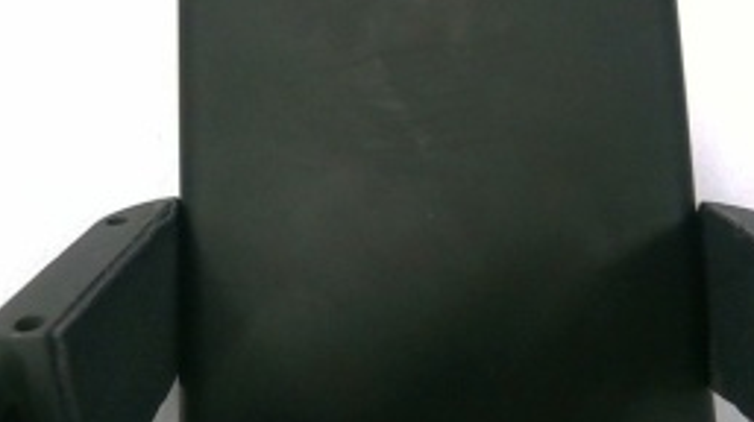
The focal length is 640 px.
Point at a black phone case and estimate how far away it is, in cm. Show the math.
Pixel: (447, 332)
Edge pixels: (183, 190), (690, 190)
Size in the image = 690 - 183 = 507 px
True size ≈ 6.9 cm
Distance from the camera = focal length × true size / size in the image = 640 × 6.9 / 507 = 8.7 cm
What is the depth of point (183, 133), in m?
0.088
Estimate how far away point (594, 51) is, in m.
0.088
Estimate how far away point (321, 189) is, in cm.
8.5
